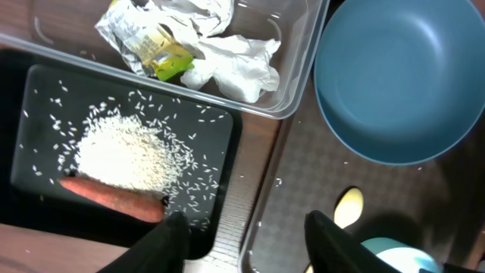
Ignoring left-right and up-down, how far ahead of the fingers along the gripper's pointing direction is the black tray at (59, 212) (centimeters)? Round it. Answer in JSON. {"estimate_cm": 16}
What's the sideways correction so the jaws line up with the black tray at (59, 212) (centimeters)? Round it. Answer in JSON. Use signs: + is right. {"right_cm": -23}
